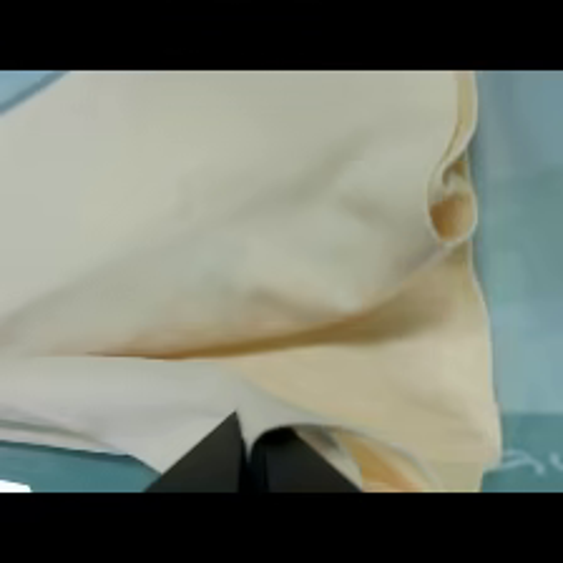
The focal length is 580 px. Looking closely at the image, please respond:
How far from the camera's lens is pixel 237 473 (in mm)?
142

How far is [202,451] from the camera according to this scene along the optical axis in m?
0.15

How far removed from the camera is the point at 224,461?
14.9 centimetres

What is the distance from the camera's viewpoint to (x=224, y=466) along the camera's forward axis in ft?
0.48
